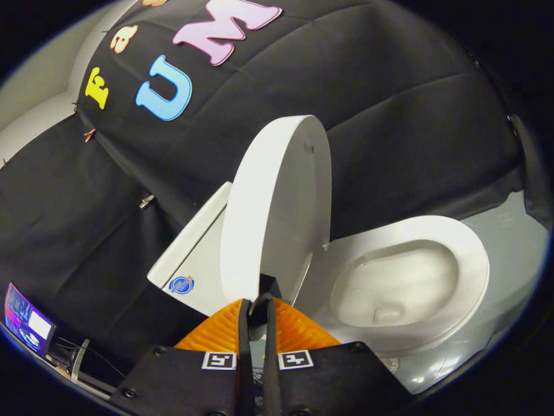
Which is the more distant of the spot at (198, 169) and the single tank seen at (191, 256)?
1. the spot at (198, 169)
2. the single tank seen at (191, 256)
1.

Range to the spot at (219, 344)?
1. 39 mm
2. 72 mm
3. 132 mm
2.

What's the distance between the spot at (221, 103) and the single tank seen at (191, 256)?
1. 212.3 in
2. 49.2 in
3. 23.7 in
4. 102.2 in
3.

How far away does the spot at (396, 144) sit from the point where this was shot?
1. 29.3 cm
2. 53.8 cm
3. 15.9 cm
2.

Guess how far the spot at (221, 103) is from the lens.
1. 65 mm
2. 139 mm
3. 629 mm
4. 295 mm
3.

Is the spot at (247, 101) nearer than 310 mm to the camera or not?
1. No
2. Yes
1.

